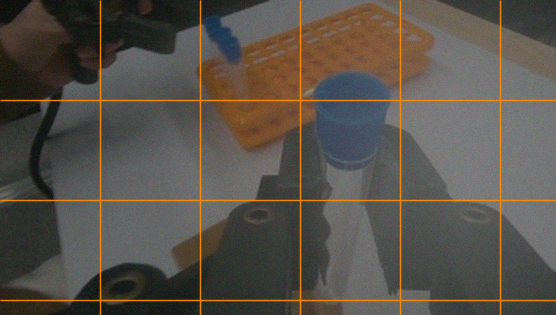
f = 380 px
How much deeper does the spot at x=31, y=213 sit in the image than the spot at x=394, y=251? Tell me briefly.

By about 122.0 cm.

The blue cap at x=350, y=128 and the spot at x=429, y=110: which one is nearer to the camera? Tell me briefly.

That's the blue cap at x=350, y=128.

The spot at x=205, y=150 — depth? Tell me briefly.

39.9 cm, roughly.

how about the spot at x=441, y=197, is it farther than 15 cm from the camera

No.

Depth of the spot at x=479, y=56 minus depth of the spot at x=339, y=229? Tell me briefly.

34.6 cm farther.

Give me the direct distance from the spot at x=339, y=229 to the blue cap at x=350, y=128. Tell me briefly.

Looks like 3.2 cm.

